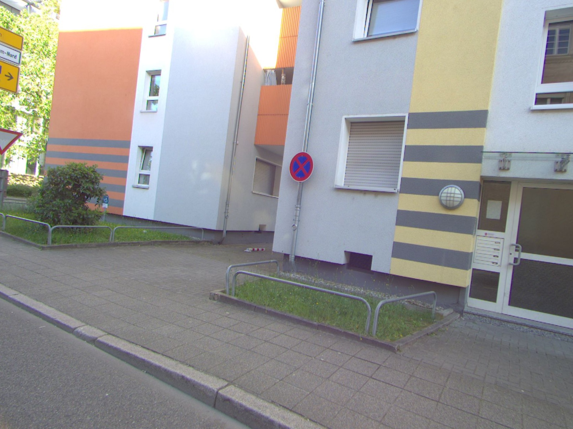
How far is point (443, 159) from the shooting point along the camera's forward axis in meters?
5.85

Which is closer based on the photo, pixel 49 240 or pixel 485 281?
pixel 485 281

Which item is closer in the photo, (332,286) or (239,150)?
(332,286)

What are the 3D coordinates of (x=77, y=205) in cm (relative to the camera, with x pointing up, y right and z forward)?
(22, -552, 965)

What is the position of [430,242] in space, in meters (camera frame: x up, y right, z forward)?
(-0.47, 2.46, 5.90)

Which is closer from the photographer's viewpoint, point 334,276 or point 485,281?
point 485,281

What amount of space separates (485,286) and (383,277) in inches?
66.5

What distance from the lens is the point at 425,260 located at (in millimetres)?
5891

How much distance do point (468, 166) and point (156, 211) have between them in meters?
10.9

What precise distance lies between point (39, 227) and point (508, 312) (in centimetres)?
1051

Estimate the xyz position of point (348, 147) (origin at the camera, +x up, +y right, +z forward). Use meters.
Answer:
(1.30, 1.26, 7.10)

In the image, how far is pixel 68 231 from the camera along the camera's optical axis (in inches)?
379

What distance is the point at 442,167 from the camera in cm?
584

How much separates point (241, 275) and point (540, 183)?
5661 millimetres

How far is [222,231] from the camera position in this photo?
12547 millimetres

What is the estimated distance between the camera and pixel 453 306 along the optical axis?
18.9 feet

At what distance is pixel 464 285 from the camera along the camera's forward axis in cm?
554

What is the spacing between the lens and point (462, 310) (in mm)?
5663

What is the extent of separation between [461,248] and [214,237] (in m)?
8.49

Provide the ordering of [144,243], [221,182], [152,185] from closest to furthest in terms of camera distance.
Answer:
[144,243], [221,182], [152,185]

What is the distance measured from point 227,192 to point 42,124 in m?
34.3

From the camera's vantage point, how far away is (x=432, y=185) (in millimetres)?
5895

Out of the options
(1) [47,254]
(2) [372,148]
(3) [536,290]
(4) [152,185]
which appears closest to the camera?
(3) [536,290]
